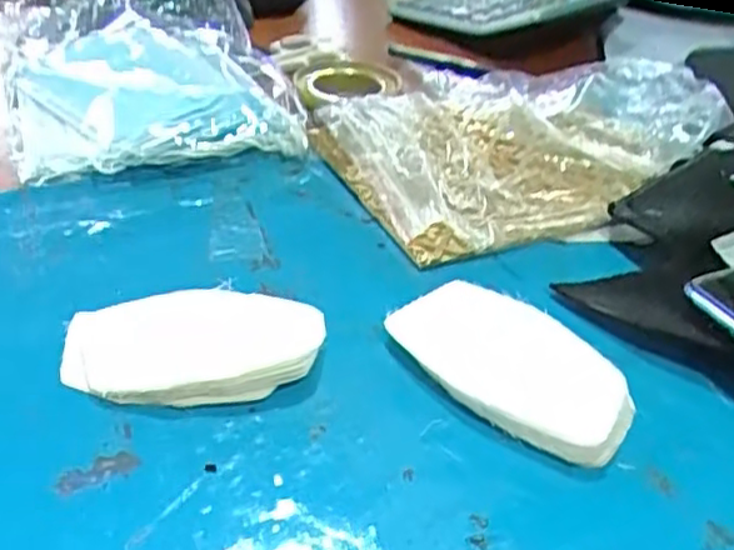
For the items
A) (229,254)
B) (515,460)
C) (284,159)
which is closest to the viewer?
(515,460)

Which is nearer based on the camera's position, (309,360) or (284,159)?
(309,360)

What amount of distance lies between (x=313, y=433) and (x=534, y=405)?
82 mm

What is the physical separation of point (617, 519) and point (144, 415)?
0.562 ft

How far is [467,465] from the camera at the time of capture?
0.279 meters

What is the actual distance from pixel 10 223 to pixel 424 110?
0.247 metres

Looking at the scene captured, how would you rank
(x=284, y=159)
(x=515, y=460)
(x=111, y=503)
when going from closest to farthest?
(x=111, y=503), (x=515, y=460), (x=284, y=159)

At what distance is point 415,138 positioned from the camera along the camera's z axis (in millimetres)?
444

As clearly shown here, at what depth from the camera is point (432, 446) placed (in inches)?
11.26

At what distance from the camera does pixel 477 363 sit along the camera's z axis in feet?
1.007

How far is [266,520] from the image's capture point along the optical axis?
0.826ft

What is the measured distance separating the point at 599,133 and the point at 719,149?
0.093 metres

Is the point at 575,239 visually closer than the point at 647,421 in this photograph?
No

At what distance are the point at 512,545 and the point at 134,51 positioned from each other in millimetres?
453

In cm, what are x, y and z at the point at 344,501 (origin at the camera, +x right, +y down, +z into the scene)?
(-0.8, 7.7, 26.4)

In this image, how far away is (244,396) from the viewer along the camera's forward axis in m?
0.295

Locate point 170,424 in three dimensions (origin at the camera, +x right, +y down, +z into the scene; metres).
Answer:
(-0.073, 0.056, 0.286)

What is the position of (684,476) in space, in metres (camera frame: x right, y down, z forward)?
(0.113, 0.072, 0.284)

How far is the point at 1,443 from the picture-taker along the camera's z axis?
273 millimetres

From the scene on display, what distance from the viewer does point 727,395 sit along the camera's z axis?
1.039 ft

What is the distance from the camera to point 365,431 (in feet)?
0.953

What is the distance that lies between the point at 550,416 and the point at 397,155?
19.0 centimetres

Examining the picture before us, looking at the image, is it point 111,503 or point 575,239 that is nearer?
point 111,503
